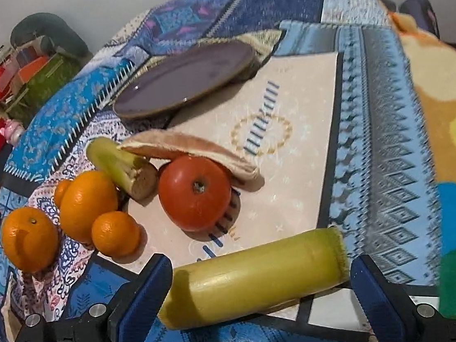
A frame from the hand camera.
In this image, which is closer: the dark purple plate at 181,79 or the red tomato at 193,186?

red tomato

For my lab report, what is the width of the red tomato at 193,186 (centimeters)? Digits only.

4.7

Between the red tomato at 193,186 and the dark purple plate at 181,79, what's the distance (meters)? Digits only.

0.220

